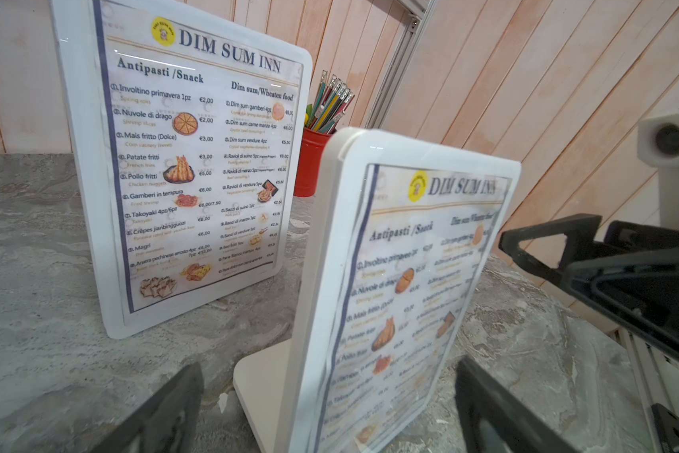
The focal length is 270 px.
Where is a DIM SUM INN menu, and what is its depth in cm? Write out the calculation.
Pixel: (201, 97)
Edges: (110, 155), (292, 135)
Apparent span = √((292 − 110)² + (155 − 135)²) = 183 px
Real span ≈ 12.7 cm
Distance = focal length × real span / apparent span = 270 × 12.7 / 183 = 18.7 cm
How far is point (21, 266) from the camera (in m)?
0.224
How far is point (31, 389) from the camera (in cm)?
17.0
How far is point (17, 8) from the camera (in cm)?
28.1
